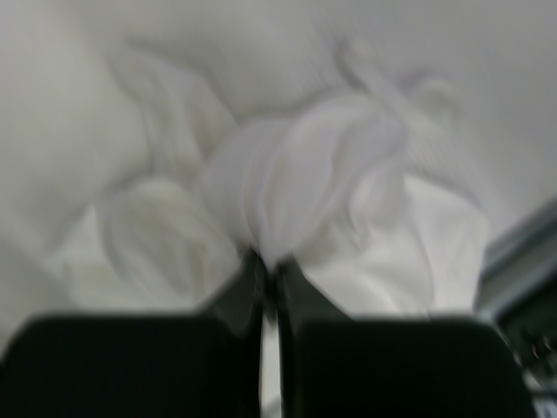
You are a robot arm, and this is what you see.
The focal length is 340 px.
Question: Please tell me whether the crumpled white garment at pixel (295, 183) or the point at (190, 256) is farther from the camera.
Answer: point at (190, 256)

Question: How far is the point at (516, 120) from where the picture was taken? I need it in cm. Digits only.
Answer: 19.0

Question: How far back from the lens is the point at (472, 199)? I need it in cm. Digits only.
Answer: 20.1

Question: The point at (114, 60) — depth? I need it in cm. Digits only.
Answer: 16.2

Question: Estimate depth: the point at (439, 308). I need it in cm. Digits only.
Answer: 20.8

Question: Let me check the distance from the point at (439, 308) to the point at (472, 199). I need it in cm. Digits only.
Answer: 6.9

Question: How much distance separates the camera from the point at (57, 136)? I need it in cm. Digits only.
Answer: 16.9

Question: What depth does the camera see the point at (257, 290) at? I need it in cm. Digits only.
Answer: 9.4

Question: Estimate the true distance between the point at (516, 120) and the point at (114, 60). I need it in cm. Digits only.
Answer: 21.7

